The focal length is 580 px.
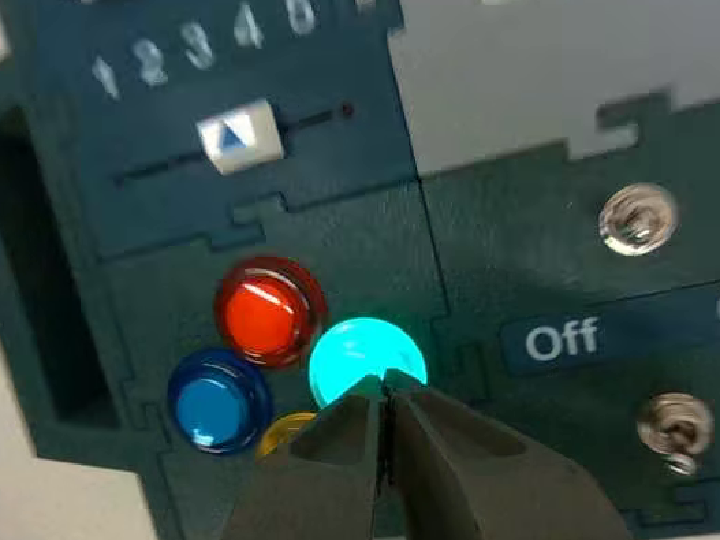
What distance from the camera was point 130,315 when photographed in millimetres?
175

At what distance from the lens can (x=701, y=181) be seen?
14.0cm

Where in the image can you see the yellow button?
[282,432]

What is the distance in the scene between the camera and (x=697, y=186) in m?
0.14

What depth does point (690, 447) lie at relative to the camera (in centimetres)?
14.4

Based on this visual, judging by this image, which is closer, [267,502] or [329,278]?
[267,502]

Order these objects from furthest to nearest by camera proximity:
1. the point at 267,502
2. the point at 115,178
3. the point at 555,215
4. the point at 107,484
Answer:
the point at 107,484
the point at 115,178
the point at 555,215
the point at 267,502

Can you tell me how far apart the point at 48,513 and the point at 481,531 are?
312 millimetres

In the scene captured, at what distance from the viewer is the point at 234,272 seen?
6.45 inches

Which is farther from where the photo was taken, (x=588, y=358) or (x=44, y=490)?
(x=44, y=490)

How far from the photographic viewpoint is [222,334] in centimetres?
16.5

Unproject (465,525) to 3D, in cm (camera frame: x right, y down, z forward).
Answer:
(1.4, 3.4, 7.6)

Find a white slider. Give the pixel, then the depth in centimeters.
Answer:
(238, 134), 14.5 centimeters

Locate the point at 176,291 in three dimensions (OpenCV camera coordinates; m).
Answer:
(-0.054, 0.007, 0.171)

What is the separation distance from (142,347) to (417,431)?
0.11 metres

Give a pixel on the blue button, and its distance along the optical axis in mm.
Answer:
(217, 401), 165 mm

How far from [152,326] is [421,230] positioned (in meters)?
0.09

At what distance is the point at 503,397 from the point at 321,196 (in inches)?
2.89

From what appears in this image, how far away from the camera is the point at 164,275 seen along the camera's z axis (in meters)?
0.17

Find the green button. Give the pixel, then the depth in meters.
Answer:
(364, 360), 0.155 meters

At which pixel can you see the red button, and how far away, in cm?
[268, 309], 15.7 cm

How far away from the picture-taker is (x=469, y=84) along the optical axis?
147 mm
